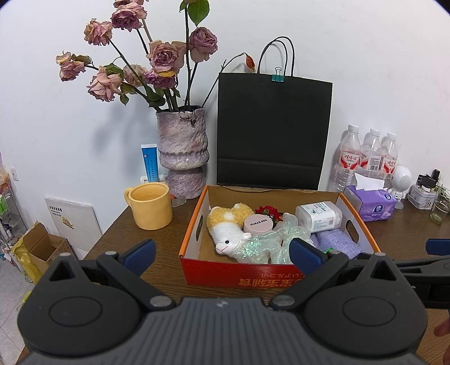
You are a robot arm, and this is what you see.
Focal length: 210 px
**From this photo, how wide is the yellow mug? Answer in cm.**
9.2 cm

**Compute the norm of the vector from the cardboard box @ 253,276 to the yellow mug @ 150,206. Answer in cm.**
25.5 cm

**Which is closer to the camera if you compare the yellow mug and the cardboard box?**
the cardboard box

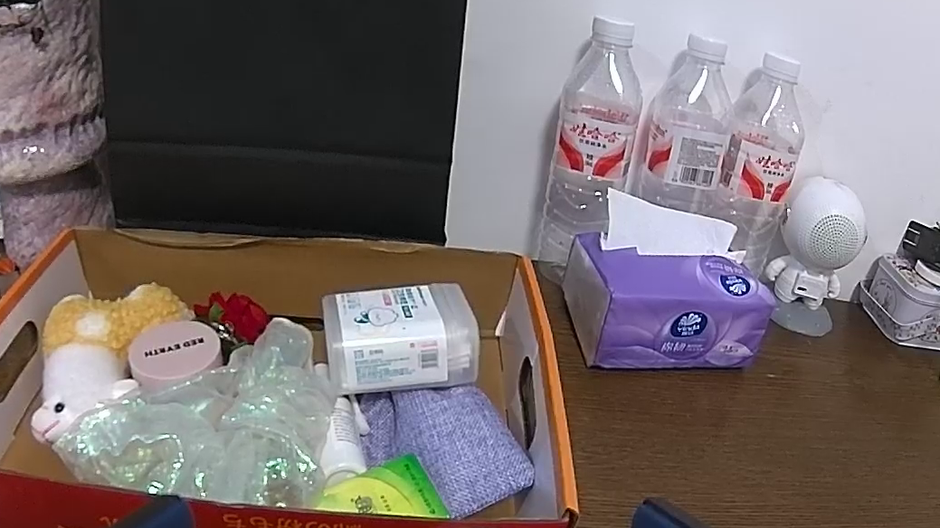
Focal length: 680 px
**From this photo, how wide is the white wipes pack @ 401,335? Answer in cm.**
8.2 cm

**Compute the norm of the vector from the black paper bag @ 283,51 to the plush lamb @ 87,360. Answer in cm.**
22.7 cm

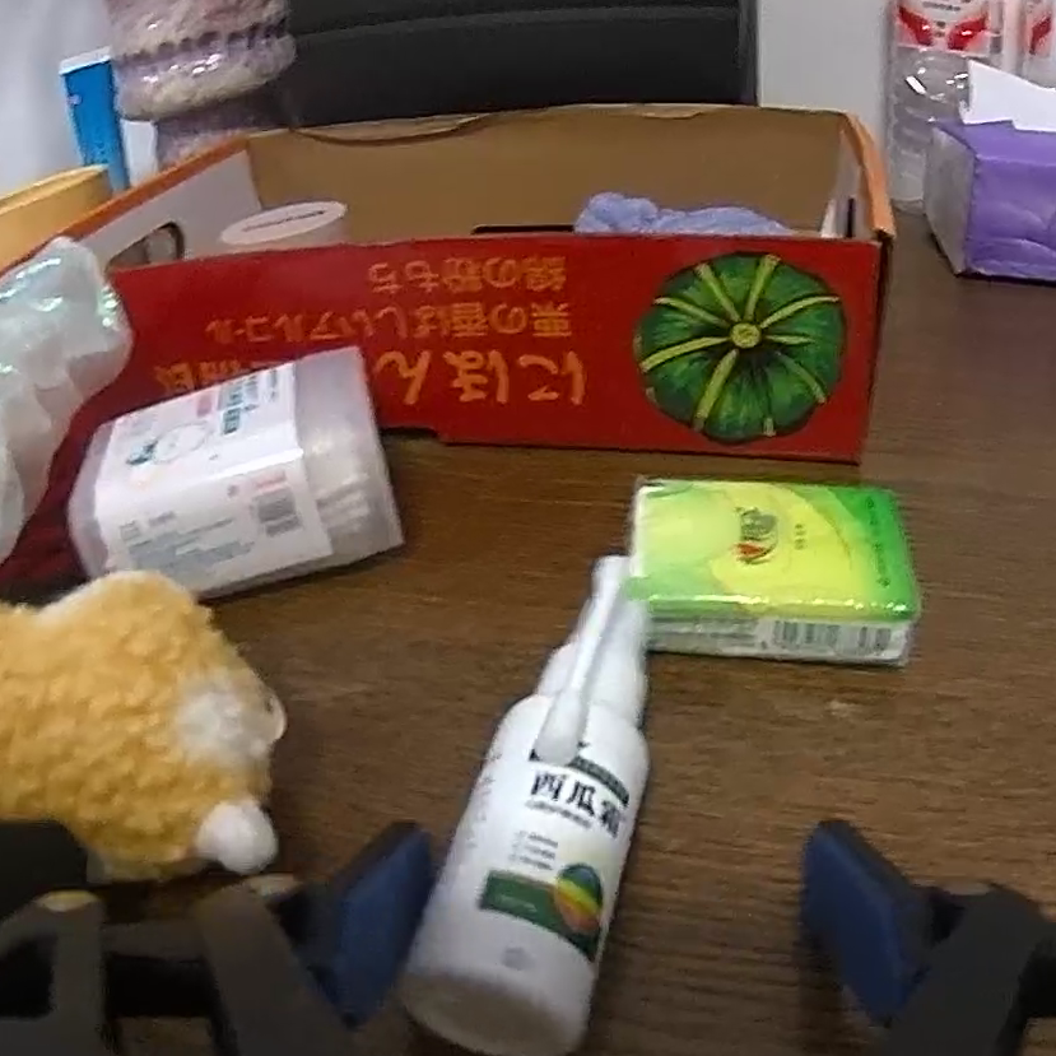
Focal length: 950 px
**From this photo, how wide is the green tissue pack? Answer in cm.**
6.2 cm

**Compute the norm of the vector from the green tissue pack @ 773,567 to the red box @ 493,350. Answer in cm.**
11.6 cm

